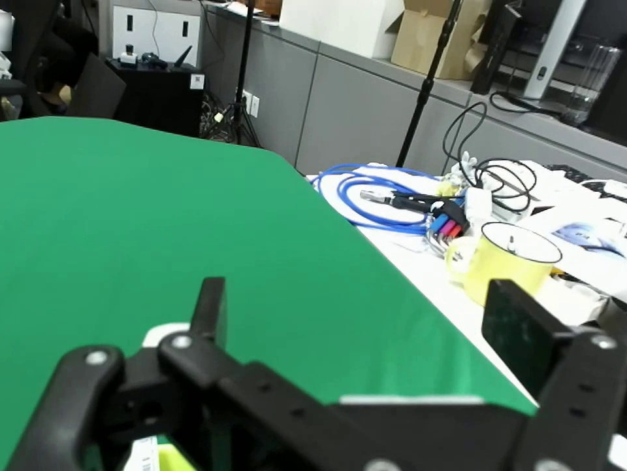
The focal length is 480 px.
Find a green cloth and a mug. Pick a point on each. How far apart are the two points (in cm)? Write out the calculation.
Green cloth: pixel (44, 231), depth ≈ 54.3 cm
Mug: pixel (514, 256), depth ≈ 56.3 cm
Gap across the image ≈ 54.3 cm
Depth gap = 56.3 − 54.3 = 2.0 cm
Distance = √(gap across the image² + depth gap²) = √(54.3² + 2.0²) = 54.3 cm
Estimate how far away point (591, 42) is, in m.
1.577
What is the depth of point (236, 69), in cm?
286.7
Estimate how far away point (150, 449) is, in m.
0.324
